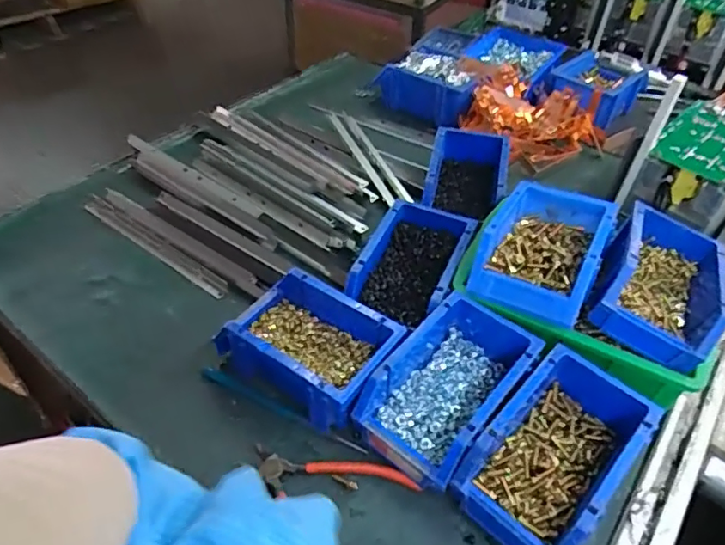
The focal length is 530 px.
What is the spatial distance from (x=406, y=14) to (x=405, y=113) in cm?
133.5

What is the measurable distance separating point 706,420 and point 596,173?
40.0cm

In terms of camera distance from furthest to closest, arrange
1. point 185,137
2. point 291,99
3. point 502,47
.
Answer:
point 502,47 > point 291,99 > point 185,137

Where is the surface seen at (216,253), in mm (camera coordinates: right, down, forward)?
(-176, -23, 649)

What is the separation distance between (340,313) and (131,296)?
9.49 inches

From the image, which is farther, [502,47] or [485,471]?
[502,47]

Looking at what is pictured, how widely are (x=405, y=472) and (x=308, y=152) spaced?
19.53 inches

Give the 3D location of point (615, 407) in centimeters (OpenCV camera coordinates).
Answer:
(22.8, 12.2, 47.4)

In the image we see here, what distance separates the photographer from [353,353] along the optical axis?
0.518 m

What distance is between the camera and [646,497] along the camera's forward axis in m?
0.480

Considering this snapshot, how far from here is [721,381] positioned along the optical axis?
0.566 meters

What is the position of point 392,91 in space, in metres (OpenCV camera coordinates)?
(0.051, -0.301, 0.885)

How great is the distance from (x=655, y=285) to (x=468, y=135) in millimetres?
325

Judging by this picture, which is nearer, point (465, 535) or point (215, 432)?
point (465, 535)

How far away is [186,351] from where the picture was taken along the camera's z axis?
21.76 inches

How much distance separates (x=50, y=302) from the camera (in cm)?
60.3

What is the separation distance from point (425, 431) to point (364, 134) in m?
0.531

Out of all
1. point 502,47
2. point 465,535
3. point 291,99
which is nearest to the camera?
point 465,535

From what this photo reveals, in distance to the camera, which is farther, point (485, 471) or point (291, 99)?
point (291, 99)

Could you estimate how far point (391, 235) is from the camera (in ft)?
2.003

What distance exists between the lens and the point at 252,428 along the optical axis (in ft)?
1.648

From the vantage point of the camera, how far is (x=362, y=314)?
0.512 m

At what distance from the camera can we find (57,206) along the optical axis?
710 millimetres
